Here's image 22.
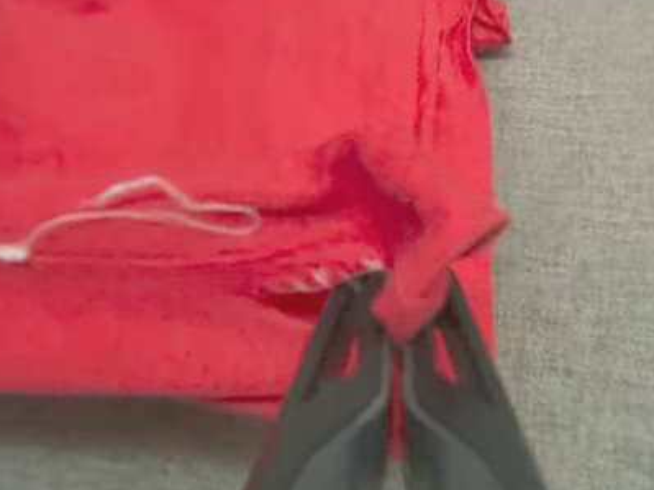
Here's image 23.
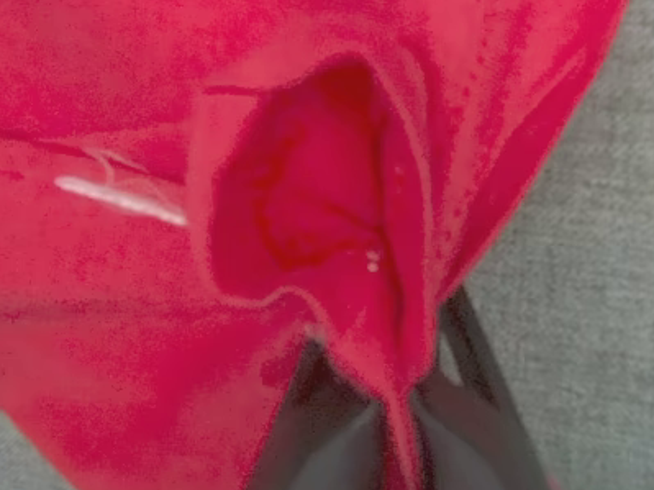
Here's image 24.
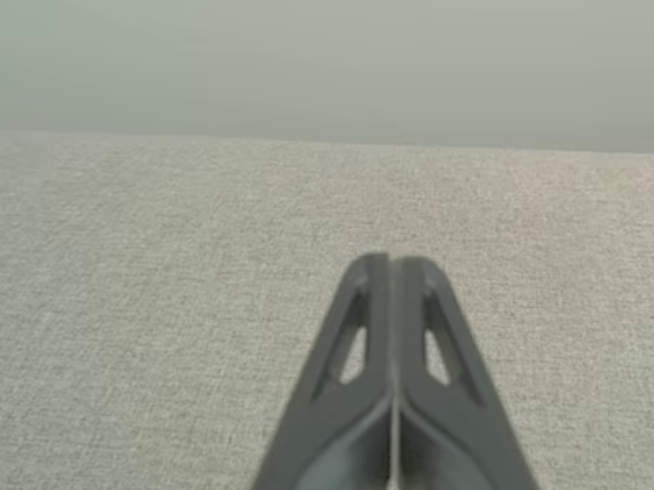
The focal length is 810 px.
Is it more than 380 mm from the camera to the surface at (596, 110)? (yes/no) Yes.
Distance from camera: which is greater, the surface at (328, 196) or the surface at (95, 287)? The surface at (328, 196).
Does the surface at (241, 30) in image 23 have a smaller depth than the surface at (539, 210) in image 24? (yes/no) Yes.
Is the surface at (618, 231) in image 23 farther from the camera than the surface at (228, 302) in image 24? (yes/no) No.
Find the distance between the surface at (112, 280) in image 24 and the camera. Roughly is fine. 382 mm.
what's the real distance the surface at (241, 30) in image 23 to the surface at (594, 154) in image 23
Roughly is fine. 53 mm.
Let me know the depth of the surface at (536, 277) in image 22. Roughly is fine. 168 mm.
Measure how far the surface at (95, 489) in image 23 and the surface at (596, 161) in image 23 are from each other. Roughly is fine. 104 mm.
